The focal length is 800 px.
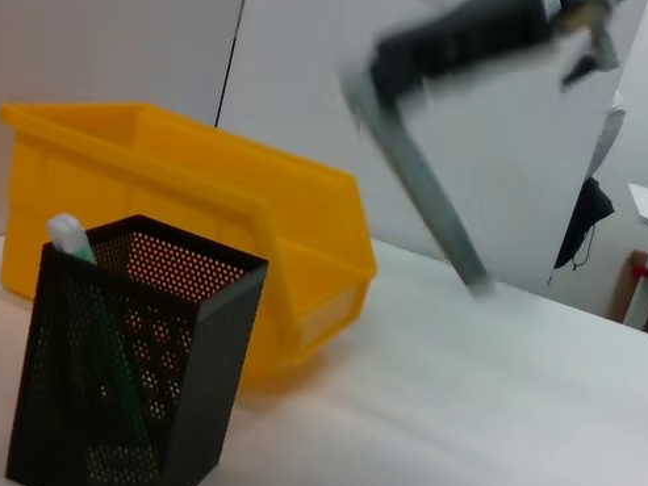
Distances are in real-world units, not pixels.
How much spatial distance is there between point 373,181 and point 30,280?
454mm

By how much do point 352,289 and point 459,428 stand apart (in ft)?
0.360

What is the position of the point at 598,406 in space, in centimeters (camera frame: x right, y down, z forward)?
(20.1, 12.0, 58.7)

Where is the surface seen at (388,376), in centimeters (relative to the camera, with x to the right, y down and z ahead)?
(4.4, 9.1, 54.5)

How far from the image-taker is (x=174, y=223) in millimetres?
457

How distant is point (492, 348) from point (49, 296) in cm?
40.4

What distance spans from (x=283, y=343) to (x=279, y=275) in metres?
0.041

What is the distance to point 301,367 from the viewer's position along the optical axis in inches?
20.66

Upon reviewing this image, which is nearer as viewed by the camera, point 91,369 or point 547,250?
point 91,369

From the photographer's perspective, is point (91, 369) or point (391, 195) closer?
point (91, 369)

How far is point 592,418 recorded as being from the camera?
56.4 centimetres

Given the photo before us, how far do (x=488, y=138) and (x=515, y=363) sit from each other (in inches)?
11.46

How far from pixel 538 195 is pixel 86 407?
60.0 cm

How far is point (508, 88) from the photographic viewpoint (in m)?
0.814

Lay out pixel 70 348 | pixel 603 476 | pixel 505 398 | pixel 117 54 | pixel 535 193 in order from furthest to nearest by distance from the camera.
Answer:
pixel 535 193 > pixel 117 54 > pixel 505 398 > pixel 603 476 > pixel 70 348

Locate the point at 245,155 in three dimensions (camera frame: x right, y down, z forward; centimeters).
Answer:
(-5.6, -6.2, 57.1)

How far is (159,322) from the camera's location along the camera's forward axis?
0.315 meters

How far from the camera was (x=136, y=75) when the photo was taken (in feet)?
2.439

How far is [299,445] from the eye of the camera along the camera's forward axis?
1.426 ft

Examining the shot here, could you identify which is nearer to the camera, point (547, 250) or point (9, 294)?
point (9, 294)

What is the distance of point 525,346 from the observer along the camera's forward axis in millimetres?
665

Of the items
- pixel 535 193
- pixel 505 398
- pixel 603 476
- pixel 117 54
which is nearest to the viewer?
pixel 603 476

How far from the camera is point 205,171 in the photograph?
0.584 meters
